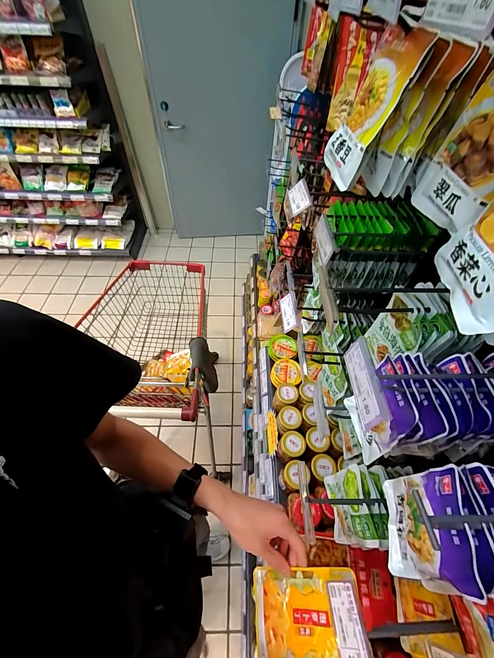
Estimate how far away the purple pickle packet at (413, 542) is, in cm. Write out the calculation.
Edge pixels: (475, 462), (474, 601)
True size ≈ 15.4 cm
Size in the image = √((475 − 474)² + (601 − 462)²) = 139 px
Focal length ≈ 280 px
Distance from the camera = focal length × true size ÷ size in the image = 280 × 15.4 ÷ 139 = 31.0 cm
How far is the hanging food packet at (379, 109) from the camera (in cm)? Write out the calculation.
Edge pixels: (420, 27), (333, 181)
True size ≈ 21.4 cm
Size in the image = √((420 − 333)² + (181 − 27)²) = 177 px
Distance from the camera = focal length × true size ÷ size in the image = 280 × 21.4 ÷ 177 = 33.9 cm
